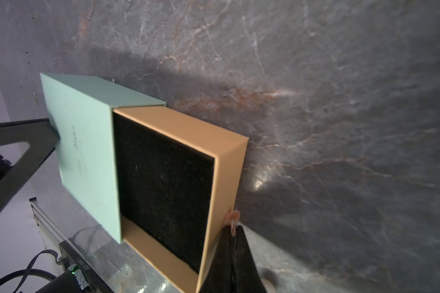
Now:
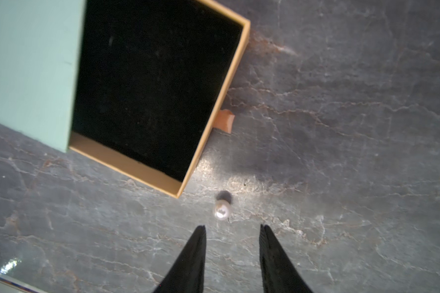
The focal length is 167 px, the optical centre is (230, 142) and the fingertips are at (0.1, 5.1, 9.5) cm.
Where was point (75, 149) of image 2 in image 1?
[127, 241]
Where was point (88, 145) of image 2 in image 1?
[136, 236]
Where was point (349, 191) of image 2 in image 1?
out of view
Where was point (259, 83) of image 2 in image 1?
[263, 139]
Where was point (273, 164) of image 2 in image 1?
[317, 237]
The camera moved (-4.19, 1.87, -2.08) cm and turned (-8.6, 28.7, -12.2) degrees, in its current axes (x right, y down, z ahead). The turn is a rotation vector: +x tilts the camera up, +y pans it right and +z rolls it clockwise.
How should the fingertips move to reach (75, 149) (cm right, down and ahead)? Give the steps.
Same point in image 1: (127, 241)
Lens distortion: small
With the camera's turn undone = (127, 241) rotated by (8.6, -28.7, 12.2) degrees = (-75, 217)
Disparity in x = -75 - 75 = -150 px
Pixels from centre = -75 - 230 = -305 px
Depth = (focal length * move right - pixels from centre * move ahead) / disparity = (167 * (-4.19) - (-305) * (-2.08)) / (-150) = (-699.73 - 634.4) / (-150) = -1334.13 / (-150) = 8.9 cm
Right of the camera = (x - centre x) * depth / focal length = (75 - 230) * 8.9 / 167 = -8.3 cm
Down from the camera = (y - centre y) * depth / focal length = (149 - 142) * 8.9 / 167 = 0.4 cm
Offset = (right, down, depth) - fingertips = (-8.3, 0.4, 8.9) - (0.1, 5.1, 9.5) = (-8.4, -4.7, -0.6) cm
Between the fingers? no
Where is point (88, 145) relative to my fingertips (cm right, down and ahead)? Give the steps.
Same point in image 1: (136, 236)
Lens distortion: small
With the camera's turn undone = (136, 236) rotated by (8.6, -28.7, 12.2) degrees = (-50, 209)
Disparity in x = -50 - 88 = -138 px
Pixels from centre = -50 - 230 = -280 px
Depth = (focal length * move right - pixels from centre * move ahead) / disparity = (167 * (-4.19) - (-280) * (-2.08)) / (-138) = (-699.73 - 582.4) / (-138) = -1282.13 / (-138) = 9.3 cm
Right of the camera = (x - centre x) * depth / focal length = (88 - 230) * 9.3 / 167 = -7.9 cm
Down from the camera = (y - centre y) * depth / focal length = (145 - 142) * 9.3 / 167 = 0.2 cm
Offset = (right, down, depth) - fingertips = (-7.9, 0.2, 9.3) - (0.1, 5.1, 9.5) = (-8.0, -4.9, -0.2) cm
Between the fingers? no
